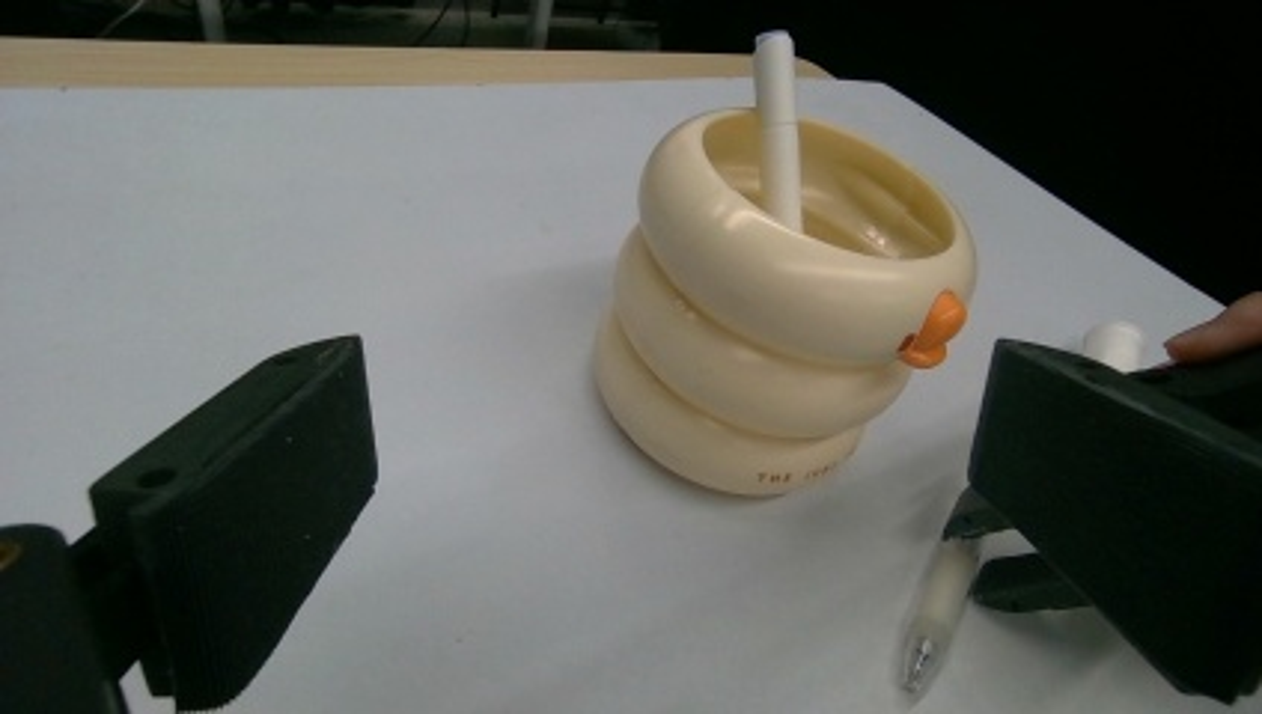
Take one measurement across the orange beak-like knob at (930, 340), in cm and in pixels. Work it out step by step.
Actual size ≈ 2.0 cm
Opposite edges: (912, 364), (961, 301)
Apparent size = √((961 - 912)² + (364 - 301)²) = 80 px
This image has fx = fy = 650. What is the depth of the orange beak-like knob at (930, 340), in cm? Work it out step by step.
Depth = focal length · actual size / apparent size = 650 · 2.0 / 80 = 16.2 cm
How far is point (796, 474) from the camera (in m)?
0.206
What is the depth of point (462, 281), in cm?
26.5
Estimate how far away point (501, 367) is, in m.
0.238
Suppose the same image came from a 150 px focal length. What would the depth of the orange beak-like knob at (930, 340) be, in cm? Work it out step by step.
Depth = focal length · actual size / apparent size = 150 · 2.0 / 80 = 3.8 cm
